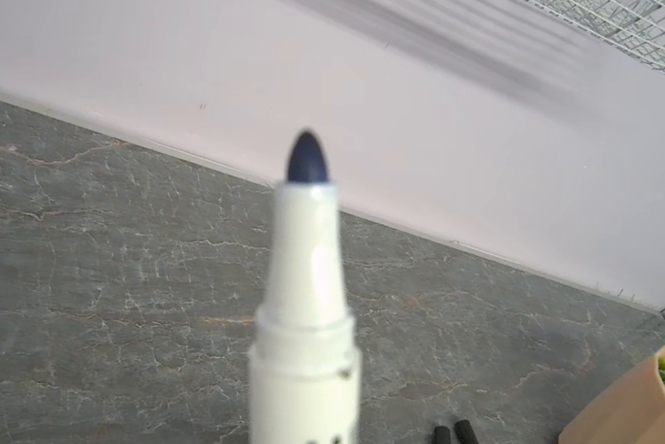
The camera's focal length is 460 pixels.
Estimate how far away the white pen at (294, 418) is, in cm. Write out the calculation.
Real size ≈ 1.3 cm
Edges: (249, 418), (357, 418)
Apparent size = 357 - 249 = 108 px
Depth = focal length · real size / apparent size = 460 · 1.3 / 108 = 5.5 cm
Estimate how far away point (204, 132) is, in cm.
51.7
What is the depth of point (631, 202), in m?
0.602
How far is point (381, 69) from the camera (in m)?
0.476
